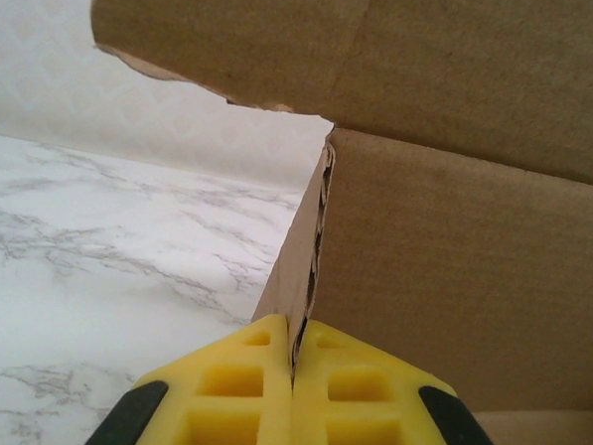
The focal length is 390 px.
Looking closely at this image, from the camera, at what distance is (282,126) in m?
0.536

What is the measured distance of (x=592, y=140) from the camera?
0.094 m

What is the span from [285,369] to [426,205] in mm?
54

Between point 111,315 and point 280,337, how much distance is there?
0.233m

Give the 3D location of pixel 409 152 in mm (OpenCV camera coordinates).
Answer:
(25, -15, 85)

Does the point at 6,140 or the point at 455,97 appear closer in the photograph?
the point at 455,97

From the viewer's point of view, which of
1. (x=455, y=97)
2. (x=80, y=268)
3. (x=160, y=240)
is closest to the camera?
(x=455, y=97)

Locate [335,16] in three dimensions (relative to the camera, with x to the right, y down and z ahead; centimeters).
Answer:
(0.6, -3.2, 6.0)

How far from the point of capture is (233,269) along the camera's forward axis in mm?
356

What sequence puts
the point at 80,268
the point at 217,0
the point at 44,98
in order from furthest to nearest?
the point at 44,98, the point at 80,268, the point at 217,0

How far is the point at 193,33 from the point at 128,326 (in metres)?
0.255

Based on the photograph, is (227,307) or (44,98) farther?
(44,98)

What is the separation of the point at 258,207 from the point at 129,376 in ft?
0.904

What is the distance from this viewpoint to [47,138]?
50.6cm

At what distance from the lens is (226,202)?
470 mm

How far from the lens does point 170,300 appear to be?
0.984ft

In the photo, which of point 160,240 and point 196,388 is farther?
point 160,240

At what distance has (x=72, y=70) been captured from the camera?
1.539 feet

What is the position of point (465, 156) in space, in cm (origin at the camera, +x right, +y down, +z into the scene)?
(3.9, -1.5, 9.0)

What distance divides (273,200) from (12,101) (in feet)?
1.156

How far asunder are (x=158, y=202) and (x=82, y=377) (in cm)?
23.2

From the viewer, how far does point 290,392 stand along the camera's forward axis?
63mm

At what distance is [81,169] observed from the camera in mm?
442
